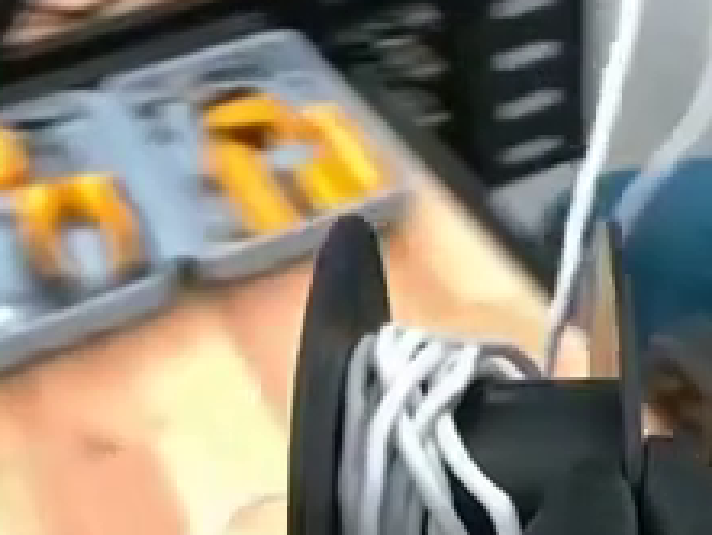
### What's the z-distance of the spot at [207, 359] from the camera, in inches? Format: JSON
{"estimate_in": 20.3}

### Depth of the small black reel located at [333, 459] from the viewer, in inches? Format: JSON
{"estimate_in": 4.4}

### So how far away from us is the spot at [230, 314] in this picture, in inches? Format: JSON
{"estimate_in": 21.1}

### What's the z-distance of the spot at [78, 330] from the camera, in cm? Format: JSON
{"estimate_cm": 52.6}

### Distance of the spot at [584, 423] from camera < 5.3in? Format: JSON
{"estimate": true}

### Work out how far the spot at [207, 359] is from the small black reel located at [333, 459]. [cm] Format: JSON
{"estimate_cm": 40.9}

